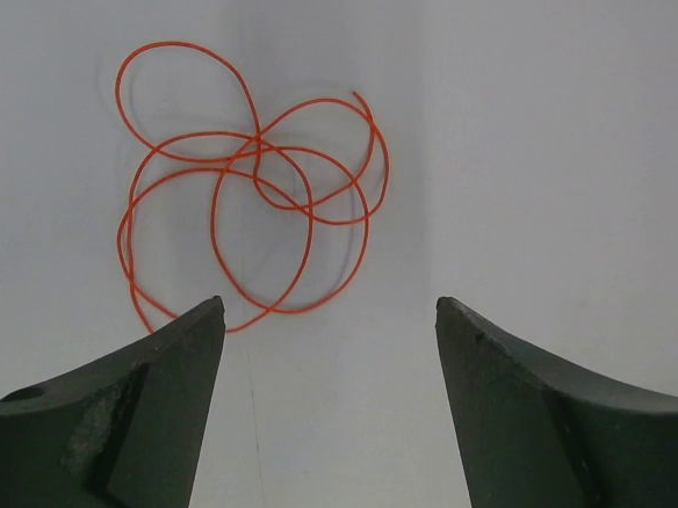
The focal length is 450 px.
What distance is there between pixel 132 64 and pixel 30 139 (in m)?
0.063

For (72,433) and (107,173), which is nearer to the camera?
(72,433)

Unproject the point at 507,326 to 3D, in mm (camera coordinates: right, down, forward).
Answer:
(90, 39, 242)

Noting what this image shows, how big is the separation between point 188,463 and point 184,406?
0.017 metres

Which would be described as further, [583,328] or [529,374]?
[583,328]

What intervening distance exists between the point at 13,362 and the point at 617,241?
12.63 inches

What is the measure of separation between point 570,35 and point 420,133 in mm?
98

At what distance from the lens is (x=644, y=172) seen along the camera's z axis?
0.809ft

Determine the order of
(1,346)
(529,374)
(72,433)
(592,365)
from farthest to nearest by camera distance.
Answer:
(592,365)
(1,346)
(529,374)
(72,433)

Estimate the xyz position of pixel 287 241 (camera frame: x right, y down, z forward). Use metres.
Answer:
(-0.026, -0.006, 0.232)

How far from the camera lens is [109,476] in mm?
74

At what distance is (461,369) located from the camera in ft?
0.400

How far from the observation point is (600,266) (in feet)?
0.805

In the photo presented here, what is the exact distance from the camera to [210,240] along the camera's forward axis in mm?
229

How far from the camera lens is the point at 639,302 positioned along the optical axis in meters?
0.248

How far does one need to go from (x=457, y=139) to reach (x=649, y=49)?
118 mm

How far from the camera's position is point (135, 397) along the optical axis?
8.4cm

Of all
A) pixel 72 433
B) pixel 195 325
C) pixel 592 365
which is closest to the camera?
pixel 72 433

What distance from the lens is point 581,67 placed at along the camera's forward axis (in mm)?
243

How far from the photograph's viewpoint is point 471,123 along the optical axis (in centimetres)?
23.8

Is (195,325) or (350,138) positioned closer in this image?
(195,325)

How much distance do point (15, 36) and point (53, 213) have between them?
0.292 ft

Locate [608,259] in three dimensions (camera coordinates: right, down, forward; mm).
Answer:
(146, 3, 246)
